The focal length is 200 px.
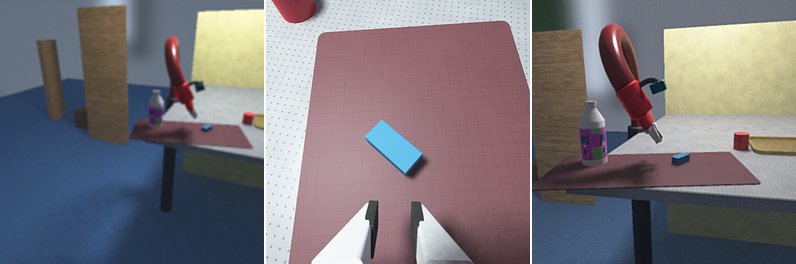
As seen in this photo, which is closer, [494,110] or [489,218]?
[489,218]

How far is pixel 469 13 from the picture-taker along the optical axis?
0.25 meters

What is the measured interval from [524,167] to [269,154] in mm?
243

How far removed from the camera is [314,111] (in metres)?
0.21

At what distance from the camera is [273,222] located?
0.575ft

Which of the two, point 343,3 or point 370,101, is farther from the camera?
point 343,3

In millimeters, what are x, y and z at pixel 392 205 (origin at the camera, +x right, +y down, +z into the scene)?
(-5, 64, 173)

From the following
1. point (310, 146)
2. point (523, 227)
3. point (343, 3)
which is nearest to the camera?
point (523, 227)

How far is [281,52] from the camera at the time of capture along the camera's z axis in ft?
0.79

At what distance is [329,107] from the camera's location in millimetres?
209

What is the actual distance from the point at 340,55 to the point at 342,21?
2.23 inches

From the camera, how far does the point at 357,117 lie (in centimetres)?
20.4

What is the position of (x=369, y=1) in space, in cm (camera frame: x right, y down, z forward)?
(-3.9, -17.3, 26.4)

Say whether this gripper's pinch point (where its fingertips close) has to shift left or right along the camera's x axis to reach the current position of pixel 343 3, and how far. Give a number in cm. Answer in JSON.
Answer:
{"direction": "left", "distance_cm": 7.0}

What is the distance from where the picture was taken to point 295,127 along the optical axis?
20.6 centimetres

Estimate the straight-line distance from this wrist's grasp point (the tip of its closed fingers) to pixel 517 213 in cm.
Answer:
11.7

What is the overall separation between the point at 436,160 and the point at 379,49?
0.14 m

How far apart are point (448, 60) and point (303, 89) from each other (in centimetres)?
16.6

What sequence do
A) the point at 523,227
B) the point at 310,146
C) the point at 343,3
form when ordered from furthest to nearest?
1. the point at 343,3
2. the point at 310,146
3. the point at 523,227

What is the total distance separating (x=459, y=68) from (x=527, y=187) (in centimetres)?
13.5

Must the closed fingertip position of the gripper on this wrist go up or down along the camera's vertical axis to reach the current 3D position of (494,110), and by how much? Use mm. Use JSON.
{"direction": "up", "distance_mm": 69}

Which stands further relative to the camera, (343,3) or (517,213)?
(343,3)

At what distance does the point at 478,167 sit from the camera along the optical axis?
0.593 feet

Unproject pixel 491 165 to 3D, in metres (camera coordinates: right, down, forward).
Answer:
(0.085, 0.031, 0.181)

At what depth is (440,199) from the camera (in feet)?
0.57

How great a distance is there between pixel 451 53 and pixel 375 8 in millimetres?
120

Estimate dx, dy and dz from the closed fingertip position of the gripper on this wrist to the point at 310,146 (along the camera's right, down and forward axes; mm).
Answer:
(-84, -34, 81)
